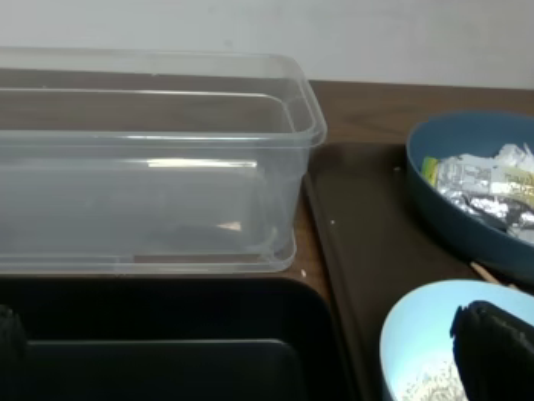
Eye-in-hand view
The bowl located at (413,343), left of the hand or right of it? right
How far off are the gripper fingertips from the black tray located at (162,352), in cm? 19.8 cm
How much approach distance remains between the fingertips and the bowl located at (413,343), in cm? 11.8 cm
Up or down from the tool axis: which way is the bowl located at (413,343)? down
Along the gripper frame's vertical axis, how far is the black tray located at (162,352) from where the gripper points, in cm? down: 14.7 cm
